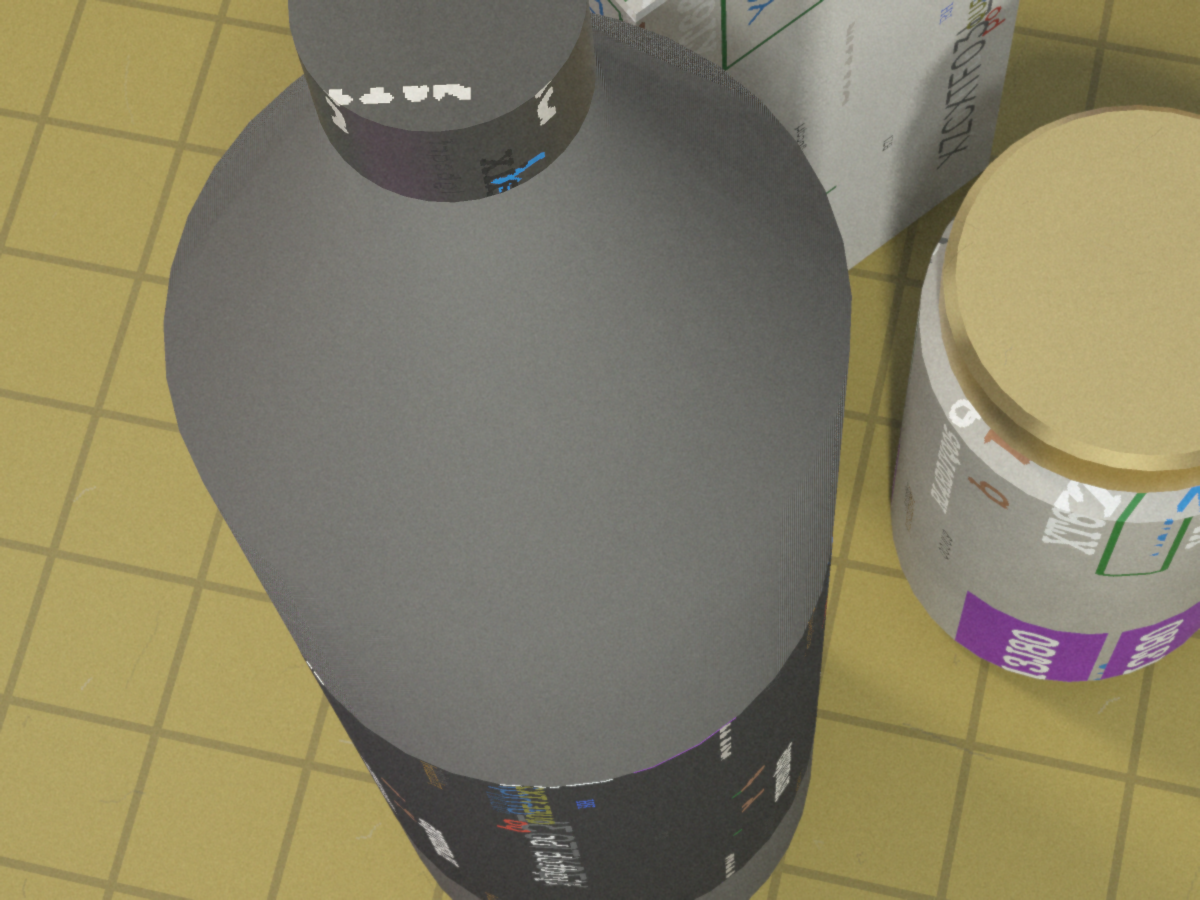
How far apart are the bottle at x=531, y=433 and the surface at x=773, y=205 in real space, point to point? Reply in plain English.
A straight line from the bottle at x=531, y=433 to the surface at x=773, y=205 would be 45 mm long.

I want to know how far the surface at x=773, y=205 is from the camera. Reply in plain English.
The camera sees the surface at x=773, y=205 at a depth of 321 mm.

Estimate how far from the lens the bottle at x=531, y=433 is. Reply in plain English.
From where the picture was taken, the bottle at x=531, y=433 is about 300 mm away.

Depth reading at the surface at x=1078, y=403? Reply in plain English.
The z-distance from the camera to the surface at x=1078, y=403 is 439 mm.

Which would the camera see as farther away: the surface at x=1001, y=215 or the surface at x=522, y=228? Reply in plain English.
Given the surface at x=1001, y=215 and the surface at x=522, y=228, the farther one from the lens is the surface at x=1001, y=215.

Distance of the surface at x=117, y=822 from the lens? Reply in plain English.
The surface at x=117, y=822 lies at roughly 555 mm from the camera.

I need to know: is the surface at x=1019, y=494 over 1000 mm from the camera? (yes/no)
No

